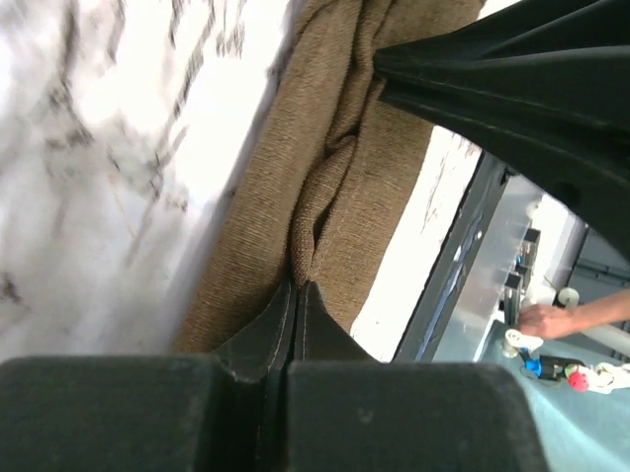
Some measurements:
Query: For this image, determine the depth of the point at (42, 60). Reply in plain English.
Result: Seen from the camera, the point at (42, 60) lies at a depth of 0.073 m.
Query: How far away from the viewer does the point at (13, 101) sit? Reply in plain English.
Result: The point at (13, 101) appears at a camera distance of 0.072 m.
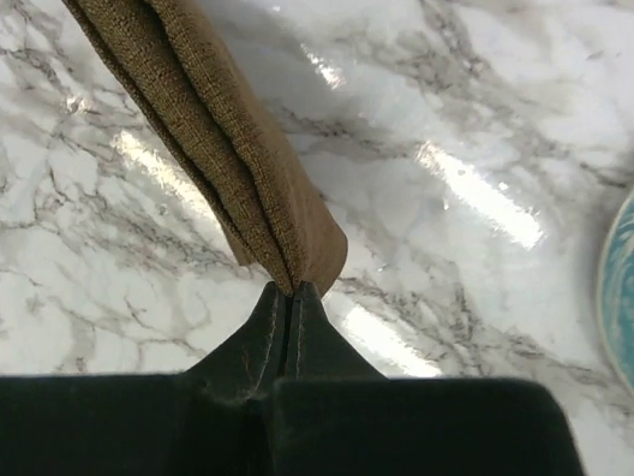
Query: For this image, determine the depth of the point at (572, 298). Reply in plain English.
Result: Seen from the camera, the point at (572, 298) lies at a depth of 0.308 m.
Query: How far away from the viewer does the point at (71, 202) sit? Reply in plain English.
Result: The point at (71, 202) appears at a camera distance of 0.352 m.
